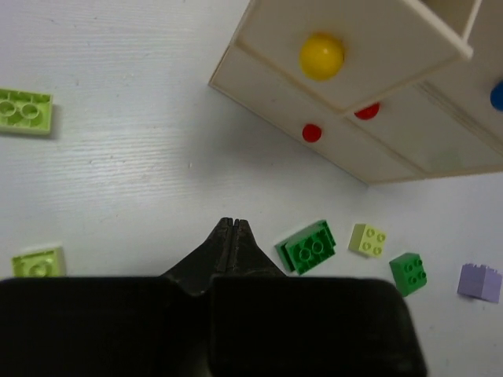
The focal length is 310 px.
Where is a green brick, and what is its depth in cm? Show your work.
Position in the image: (25, 110)
Opposite edges: (23, 133), (27, 92)
Span in pixels = sqrt((27 - 23)^2 + (133 - 92)^2) = 41 px
True span: about 3.4 cm
Distance = focal length * true span / span in pixels = 310 * 3.4 / 41 = 25.7 cm
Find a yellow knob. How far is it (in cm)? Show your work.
Position in the image: (322, 53)
Opposite edges: (321, 33), (321, 80)
Span in pixels = 80 - 33 = 47 px
True span: about 1.9 cm
Distance = focal length * true span / span in pixels = 310 * 1.9 / 47 = 12.5 cm
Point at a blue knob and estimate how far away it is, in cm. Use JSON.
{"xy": [497, 94], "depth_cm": 17.2}
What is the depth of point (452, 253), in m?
0.417
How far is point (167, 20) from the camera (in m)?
0.312
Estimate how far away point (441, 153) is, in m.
0.255
